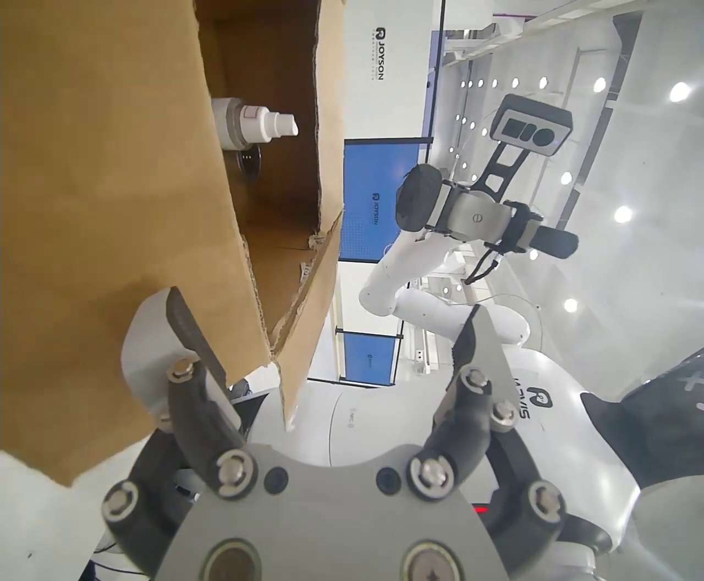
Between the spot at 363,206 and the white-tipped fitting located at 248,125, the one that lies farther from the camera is the spot at 363,206.
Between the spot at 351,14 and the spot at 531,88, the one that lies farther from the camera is the spot at 531,88.
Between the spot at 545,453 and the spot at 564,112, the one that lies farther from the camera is the spot at 545,453.
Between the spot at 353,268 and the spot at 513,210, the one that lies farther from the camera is the spot at 353,268.
